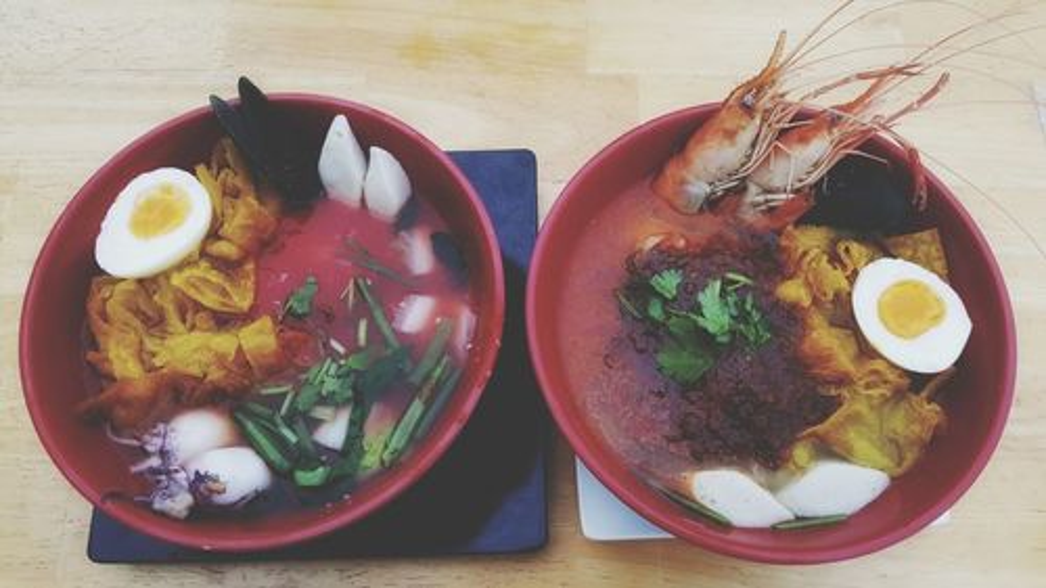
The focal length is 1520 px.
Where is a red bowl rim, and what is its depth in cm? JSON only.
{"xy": [346, 507], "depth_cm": 61.4}
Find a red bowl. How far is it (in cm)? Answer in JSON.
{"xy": [78, 266], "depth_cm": 65.9}
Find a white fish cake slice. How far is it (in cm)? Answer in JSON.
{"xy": [833, 488], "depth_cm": 63.6}
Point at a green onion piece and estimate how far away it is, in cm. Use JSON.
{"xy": [413, 415], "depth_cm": 65.8}
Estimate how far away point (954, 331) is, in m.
0.647
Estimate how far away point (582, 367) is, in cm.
67.2
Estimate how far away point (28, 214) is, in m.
0.730
